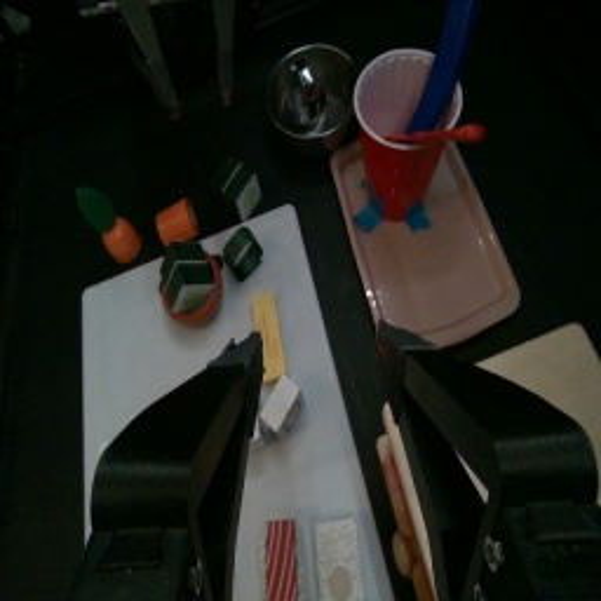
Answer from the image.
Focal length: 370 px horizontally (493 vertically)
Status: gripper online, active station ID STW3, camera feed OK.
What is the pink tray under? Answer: The red cup
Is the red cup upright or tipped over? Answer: The red cup is standing upright.
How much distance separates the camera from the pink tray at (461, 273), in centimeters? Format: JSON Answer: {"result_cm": 39.2}
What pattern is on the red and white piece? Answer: It has red and white stripes.
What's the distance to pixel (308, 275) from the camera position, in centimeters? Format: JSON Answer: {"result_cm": 40.8}
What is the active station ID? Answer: STW3
